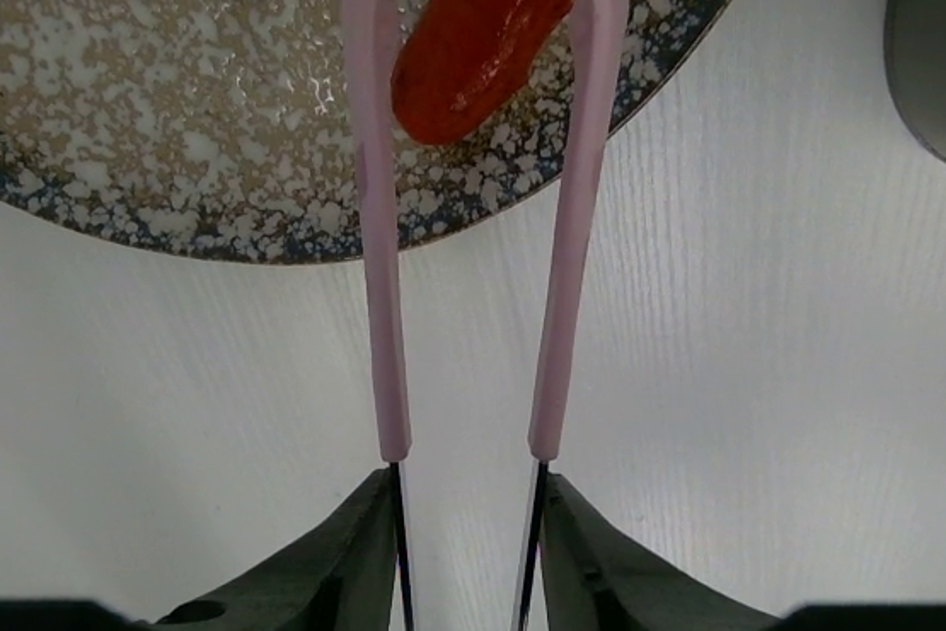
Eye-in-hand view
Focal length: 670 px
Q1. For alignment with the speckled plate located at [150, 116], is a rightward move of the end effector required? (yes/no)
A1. no

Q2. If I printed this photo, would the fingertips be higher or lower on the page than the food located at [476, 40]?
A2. lower

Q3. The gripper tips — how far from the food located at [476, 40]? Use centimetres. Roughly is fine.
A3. 10

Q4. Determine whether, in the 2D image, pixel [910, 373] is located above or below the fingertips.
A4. above

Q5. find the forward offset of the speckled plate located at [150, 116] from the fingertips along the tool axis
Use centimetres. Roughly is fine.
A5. 10

